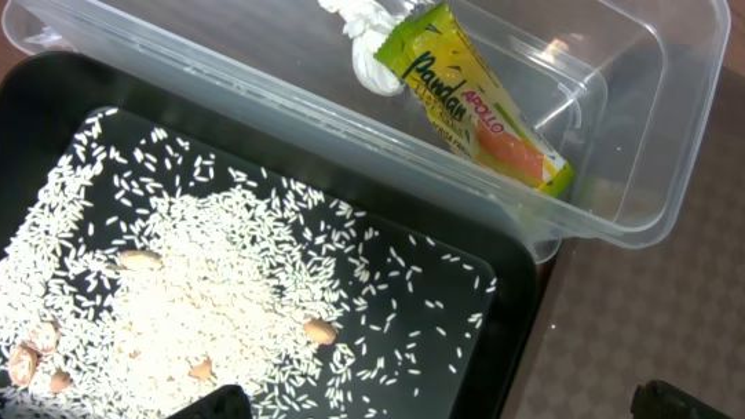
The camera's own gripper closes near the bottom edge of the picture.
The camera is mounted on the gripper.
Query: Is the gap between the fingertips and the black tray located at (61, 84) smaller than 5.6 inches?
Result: No.
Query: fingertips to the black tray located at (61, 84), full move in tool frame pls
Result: 7.3 inches to the left; 1.9 inches up; 6.3 inches forward.
